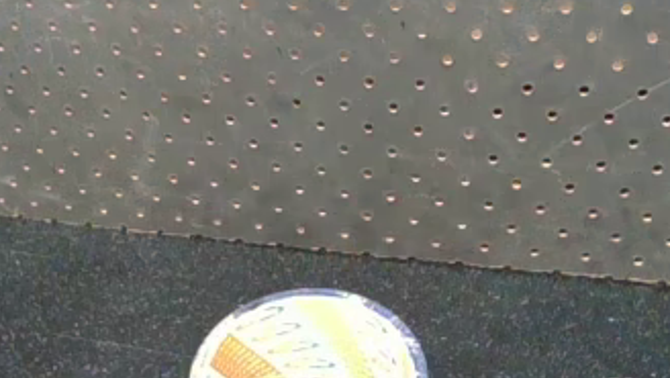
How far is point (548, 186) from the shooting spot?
1.164ft

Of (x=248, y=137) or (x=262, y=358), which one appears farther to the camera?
(x=248, y=137)

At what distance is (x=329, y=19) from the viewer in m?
0.340

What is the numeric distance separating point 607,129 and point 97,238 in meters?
0.301

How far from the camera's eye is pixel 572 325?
0.341 metres

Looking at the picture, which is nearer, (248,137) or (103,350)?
(103,350)

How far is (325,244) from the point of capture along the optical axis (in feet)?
1.301

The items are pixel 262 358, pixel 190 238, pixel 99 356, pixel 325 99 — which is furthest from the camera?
pixel 190 238

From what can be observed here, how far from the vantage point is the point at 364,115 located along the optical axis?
358 millimetres

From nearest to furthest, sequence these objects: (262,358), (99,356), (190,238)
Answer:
(262,358) → (99,356) → (190,238)

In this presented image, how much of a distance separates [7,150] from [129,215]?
90 millimetres

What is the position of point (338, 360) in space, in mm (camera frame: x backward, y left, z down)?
(-300, -1, 77)

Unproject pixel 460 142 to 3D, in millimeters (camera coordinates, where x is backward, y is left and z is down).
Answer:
(-354, -65, -24)

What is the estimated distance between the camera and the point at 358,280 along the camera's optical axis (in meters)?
0.374

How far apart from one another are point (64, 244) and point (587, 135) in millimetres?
310

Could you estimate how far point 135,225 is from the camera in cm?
41.9

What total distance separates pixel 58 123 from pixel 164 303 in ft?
0.438

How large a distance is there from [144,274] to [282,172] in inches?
3.96

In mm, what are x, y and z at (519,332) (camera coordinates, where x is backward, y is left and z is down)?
(-338, -91, 71)

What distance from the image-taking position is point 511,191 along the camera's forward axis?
0.360m

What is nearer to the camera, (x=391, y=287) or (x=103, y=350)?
(x=103, y=350)

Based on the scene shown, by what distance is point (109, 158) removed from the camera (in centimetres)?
40.3

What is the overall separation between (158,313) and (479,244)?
179 millimetres
